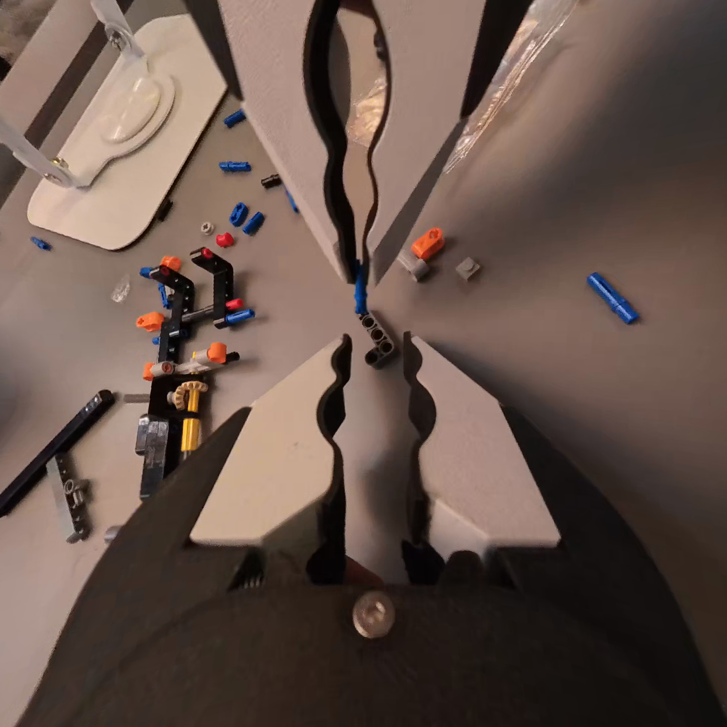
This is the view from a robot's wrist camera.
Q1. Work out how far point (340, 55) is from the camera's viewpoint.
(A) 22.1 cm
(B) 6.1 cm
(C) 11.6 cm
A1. C

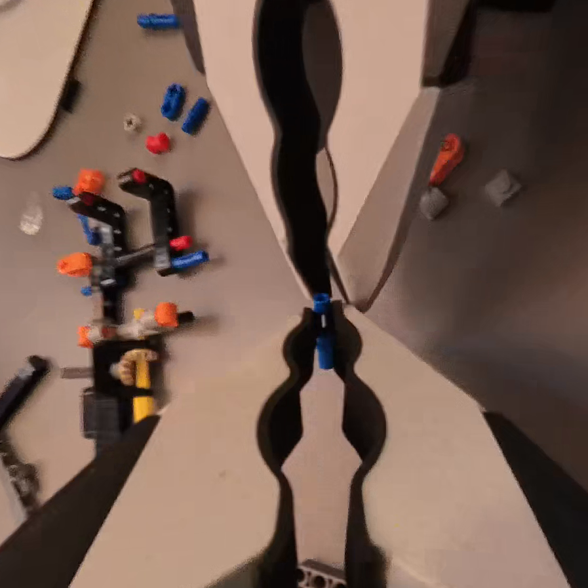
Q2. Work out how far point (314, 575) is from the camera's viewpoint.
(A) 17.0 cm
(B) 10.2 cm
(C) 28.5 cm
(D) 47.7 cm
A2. A

